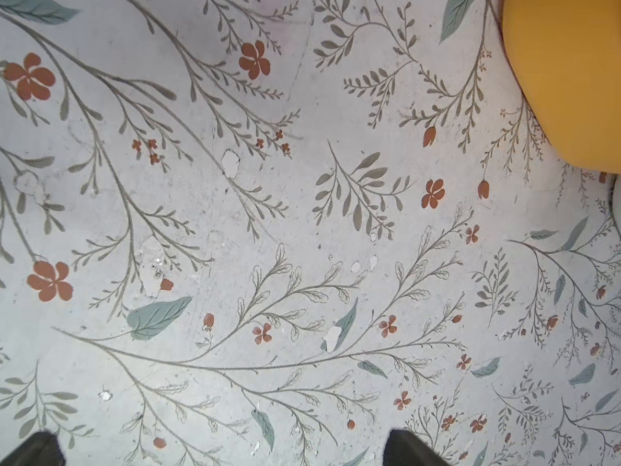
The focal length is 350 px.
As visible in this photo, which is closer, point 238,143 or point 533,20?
point 238,143

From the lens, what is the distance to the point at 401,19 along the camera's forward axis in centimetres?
18.3

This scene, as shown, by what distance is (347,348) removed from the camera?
8.58 inches

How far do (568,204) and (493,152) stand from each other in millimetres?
81

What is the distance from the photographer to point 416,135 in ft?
0.667

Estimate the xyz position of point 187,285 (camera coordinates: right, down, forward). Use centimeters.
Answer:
(-6.0, 2.4, 16.0)

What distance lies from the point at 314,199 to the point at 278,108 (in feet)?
0.147

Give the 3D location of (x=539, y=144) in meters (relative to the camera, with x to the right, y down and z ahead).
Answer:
(0.131, -0.048, 0.249)

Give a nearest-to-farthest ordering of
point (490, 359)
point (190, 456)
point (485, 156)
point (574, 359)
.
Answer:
point (190, 456), point (485, 156), point (490, 359), point (574, 359)

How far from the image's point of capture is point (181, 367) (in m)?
0.169

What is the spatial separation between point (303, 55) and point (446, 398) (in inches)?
9.29

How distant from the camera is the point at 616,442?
0.408m

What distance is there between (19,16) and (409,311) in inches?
9.25

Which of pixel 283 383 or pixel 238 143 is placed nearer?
pixel 238 143

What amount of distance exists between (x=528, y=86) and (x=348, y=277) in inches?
5.24

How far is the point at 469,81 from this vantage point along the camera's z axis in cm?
21.2

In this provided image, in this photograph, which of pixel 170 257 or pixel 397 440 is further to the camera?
pixel 170 257

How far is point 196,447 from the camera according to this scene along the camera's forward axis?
0.604 ft

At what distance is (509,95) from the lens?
0.750 feet

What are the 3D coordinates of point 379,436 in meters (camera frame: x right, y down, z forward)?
(0.045, 0.131, 0.251)

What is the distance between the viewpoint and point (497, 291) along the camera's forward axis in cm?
26.8

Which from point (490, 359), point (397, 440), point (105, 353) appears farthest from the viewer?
point (490, 359)

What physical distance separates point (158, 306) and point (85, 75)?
0.317 feet
